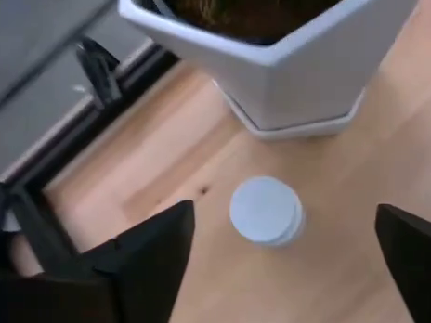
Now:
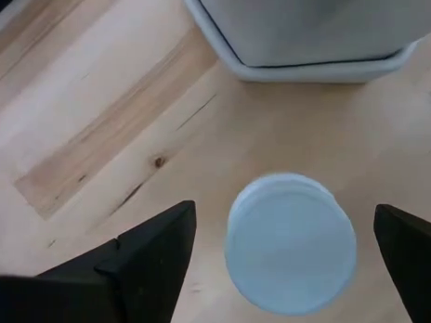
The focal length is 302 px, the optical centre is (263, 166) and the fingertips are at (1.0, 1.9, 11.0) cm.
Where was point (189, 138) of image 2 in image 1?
[223, 176]
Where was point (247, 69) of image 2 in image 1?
[260, 131]
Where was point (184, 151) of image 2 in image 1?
[219, 184]
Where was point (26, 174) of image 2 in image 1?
[126, 200]
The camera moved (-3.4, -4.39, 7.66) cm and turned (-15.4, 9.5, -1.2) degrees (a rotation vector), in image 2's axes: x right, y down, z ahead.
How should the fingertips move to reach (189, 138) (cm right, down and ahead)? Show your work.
Match in image 1: (223, 176)
Lens distortion: small
Corrected for the turn = (223, 176) rotated by (15.4, -9.5, 1.2) degrees = (169, 91)
Shift in y = 91 - 138 = -47 px
Pixels from centre = 91 - 166 = -75 px
Depth = (focal length × move down - pixels from centre × move ahead) / shift = (302 × (-4.39) - (-75) × 7.66) / (-47) = (-1325.78 - (-574.5)) / (-47) = -751.28 / (-47) = 16.0 cm
Right of the camera = (x - centre x) × depth / focal length = (189 - 263) × 16.0 / 302 = -3.9 cm
Down from the camera = (y - centre y) × depth / focal length = (138 - 166) × 16.0 / 302 = -1.5 cm
From the fingertips = (right, down, depth) - fingertips = (-3.9, -1.5, 16.0) - (1.0, 1.9, 11.0) = (-4.9, -3.4, 5.0) cm
Between the fingers? no
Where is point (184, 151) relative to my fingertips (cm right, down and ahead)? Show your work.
Match in image 1: (219, 184)
Lens distortion: small
Corrected for the turn = (219, 184) rotated by (15.4, -9.5, 1.2) degrees = (165, 99)
Shift in y = 99 - 151 = -52 px
Pixels from centre = 99 - 166 = -67 px
Depth = (focal length × move down - pixels from centre × move ahead) / shift = (302 × (-4.39) - (-67) × 7.66) / (-52) = (-1325.78 - (-513.22)) / (-52) = -812.56 / (-52) = 15.6 cm
Right of the camera = (x - centre x) × depth / focal length = (184 - 263) × 15.6 / 302 = -4.1 cm
Down from the camera = (y - centre y) × depth / focal length = (151 - 166) × 15.6 / 302 = -0.8 cm
From the fingertips = (right, down, depth) - fingertips = (-4.1, -0.8, 15.6) - (1.0, 1.9, 11.0) = (-5.1, -2.7, 4.6) cm
Between the fingers? no
